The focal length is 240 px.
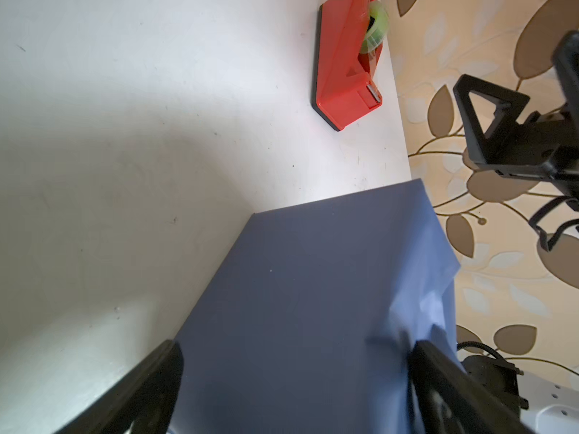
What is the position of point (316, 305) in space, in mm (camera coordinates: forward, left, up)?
(105, -12, -36)

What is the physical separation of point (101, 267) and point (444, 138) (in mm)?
703

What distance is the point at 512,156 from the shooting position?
0.216m

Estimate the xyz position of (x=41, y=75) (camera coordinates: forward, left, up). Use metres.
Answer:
(0.118, 0.118, 0.063)

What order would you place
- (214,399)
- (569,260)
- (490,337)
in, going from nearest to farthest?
(214,399)
(569,260)
(490,337)

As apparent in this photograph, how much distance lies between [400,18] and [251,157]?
25.26 inches

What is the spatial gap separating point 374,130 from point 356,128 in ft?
0.269

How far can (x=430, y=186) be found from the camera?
635 mm

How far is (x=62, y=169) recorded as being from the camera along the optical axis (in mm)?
120

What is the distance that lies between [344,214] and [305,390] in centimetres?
8.5

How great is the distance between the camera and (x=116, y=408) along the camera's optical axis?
64 millimetres

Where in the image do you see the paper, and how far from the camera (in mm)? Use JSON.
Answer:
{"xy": [308, 300], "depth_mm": 109}

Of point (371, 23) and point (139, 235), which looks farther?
point (371, 23)

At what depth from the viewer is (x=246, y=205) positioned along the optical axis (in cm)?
20.2

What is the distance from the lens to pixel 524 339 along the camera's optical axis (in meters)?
0.586

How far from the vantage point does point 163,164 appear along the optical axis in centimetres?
15.6

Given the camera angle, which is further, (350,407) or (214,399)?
(214,399)

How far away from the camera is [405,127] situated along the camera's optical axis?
0.639 m
